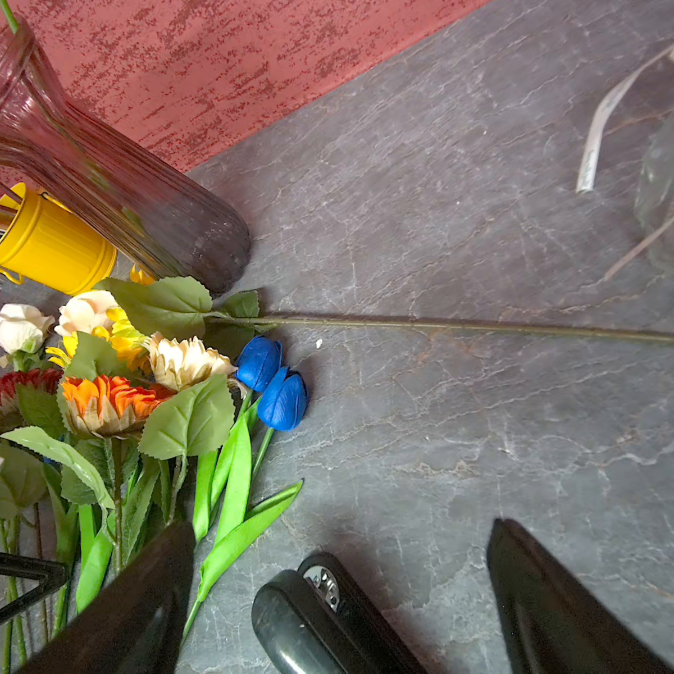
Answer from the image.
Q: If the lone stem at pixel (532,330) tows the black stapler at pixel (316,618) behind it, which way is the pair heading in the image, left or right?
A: right
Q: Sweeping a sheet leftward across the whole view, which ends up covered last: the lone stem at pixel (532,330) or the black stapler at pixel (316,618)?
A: the black stapler
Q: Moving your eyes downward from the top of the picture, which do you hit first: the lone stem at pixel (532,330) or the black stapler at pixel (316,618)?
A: the lone stem
